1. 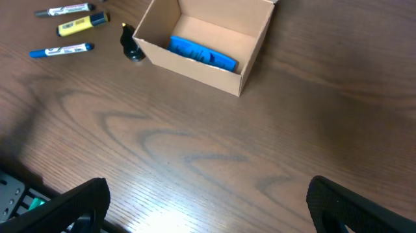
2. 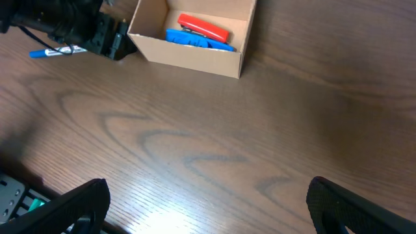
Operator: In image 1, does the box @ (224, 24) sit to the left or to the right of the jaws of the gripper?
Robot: right
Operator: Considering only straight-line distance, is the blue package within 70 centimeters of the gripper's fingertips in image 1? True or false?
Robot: true
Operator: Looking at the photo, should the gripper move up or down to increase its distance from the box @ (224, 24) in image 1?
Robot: down
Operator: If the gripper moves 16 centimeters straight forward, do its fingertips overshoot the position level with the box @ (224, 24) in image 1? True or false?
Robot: false
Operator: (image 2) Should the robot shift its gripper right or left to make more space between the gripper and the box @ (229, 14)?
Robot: left
